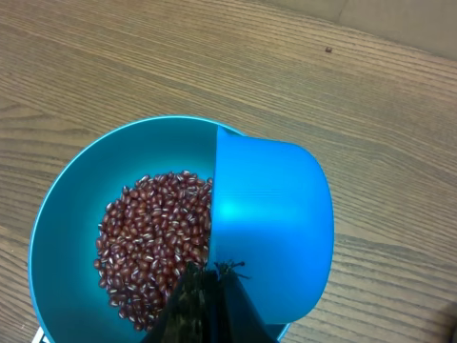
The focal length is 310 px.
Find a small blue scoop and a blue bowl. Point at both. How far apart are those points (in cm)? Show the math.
Small blue scoop: pixel (271, 201), depth ≈ 10.6 cm
Blue bowl: pixel (161, 144), depth ≈ 23.3 cm
Offset across the image ≈ 6.8 cm
Depth offset = 23.3 - 10.6 = 12.7 cm
Total distance = √(offset across the image² + depth offset²) = √(6.8² + 12.7²) = 14.4 cm
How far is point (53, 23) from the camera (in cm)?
37.2
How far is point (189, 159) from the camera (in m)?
0.25
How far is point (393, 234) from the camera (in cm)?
29.3
